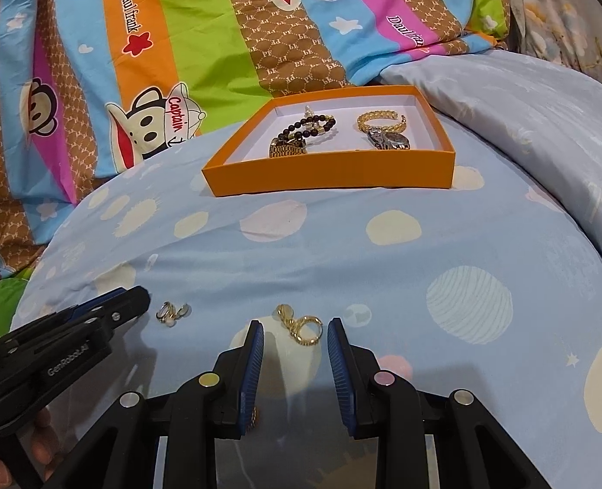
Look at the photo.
Operator: In terms of depth, which comes first from the camera: the spot at 237,295 or the spot at 163,202?
Robot: spot at 237,295
Operator: Which one is closer up, the spot at 254,191 or the spot at 269,340?
Robot: spot at 269,340
Operator: What depth does the camera see the spot at 88,365 at, in millimeters? Number only.
Robot: 90
Operator: Is it more than 100 mm from the camera to the spot at 244,186? Answer yes or no.
Robot: yes
Operator: What's the camera's distance to the spot at 443,352, in millimeters? Number only.
Robot: 104
Operator: What is the distance between the spot at 163,202 and the spot at 254,191, measured point to point, in millimeters? Number only.
Robot: 118
Operator: What's the distance between the spot at 237,295 and the spot at 88,365, in millimeters? Number only.
Robot: 96
